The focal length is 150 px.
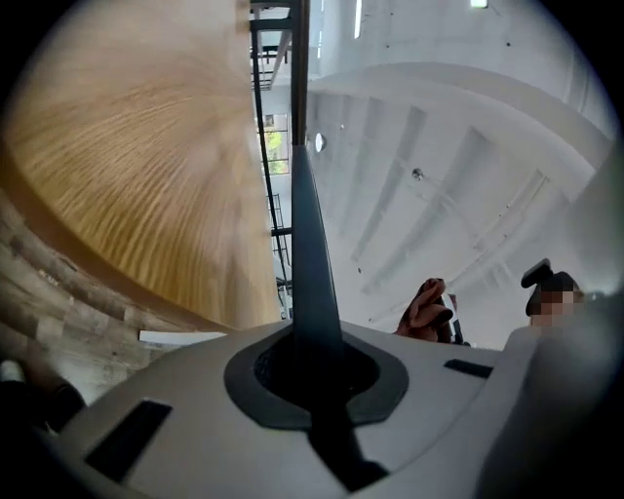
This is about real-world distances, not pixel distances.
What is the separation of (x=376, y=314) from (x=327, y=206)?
4.999 meters

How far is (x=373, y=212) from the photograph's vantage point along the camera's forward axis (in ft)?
13.814

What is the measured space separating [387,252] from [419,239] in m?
1.137

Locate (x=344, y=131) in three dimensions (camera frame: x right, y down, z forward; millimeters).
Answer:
(1269, -4378, 4621)

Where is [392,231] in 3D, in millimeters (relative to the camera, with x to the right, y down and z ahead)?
(2145, -426, 3583)

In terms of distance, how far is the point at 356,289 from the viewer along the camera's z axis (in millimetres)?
5590

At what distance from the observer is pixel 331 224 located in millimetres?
6620

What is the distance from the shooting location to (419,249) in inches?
110.43

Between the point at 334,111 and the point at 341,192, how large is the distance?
351.2cm

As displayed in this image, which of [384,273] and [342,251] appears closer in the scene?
[384,273]

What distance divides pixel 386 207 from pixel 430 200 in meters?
1.322

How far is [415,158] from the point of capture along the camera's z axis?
2499 mm

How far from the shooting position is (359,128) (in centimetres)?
391.4

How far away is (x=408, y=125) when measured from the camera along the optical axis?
7.887 ft

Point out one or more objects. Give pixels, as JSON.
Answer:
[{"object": "brown cloth", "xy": [426, 311]}]

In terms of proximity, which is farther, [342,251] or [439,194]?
[342,251]

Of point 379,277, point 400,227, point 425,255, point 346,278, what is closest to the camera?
point 425,255

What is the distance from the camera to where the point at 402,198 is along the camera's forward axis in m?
3.099
